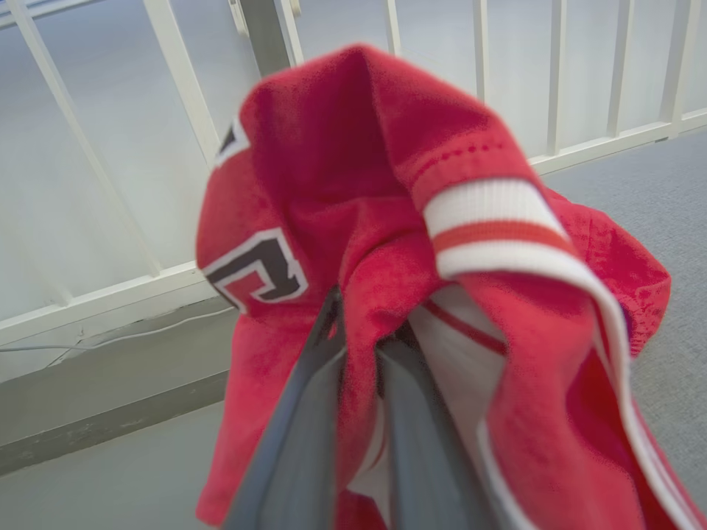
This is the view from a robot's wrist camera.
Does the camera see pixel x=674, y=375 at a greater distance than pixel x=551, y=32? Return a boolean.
False
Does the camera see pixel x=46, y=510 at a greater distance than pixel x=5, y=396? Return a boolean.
False
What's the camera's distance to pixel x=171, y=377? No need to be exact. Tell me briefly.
Looks like 29 in.
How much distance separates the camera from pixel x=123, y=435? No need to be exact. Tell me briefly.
About 28 in from the camera.
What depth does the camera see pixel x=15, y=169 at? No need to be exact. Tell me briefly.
I'd say 31 in.
